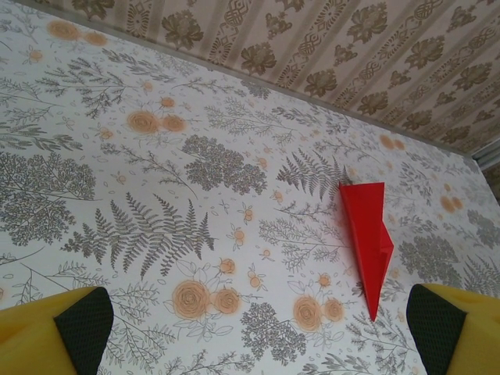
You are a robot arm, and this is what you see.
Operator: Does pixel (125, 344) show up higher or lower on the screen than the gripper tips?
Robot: lower
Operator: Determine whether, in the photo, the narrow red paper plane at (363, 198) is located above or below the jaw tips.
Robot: above
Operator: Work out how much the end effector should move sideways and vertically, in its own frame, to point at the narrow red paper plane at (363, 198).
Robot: right 16.8 centimeters and down 14.8 centimeters
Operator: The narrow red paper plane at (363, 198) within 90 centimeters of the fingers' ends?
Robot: yes
